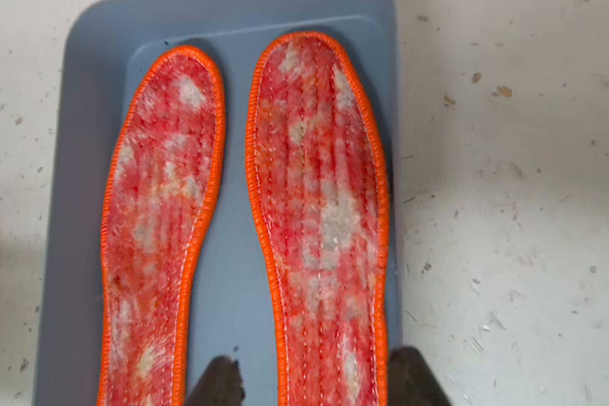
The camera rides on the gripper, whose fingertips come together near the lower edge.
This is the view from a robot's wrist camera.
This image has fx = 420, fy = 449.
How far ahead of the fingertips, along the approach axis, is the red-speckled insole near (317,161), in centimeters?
12.5

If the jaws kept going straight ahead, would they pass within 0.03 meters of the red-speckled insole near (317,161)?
yes

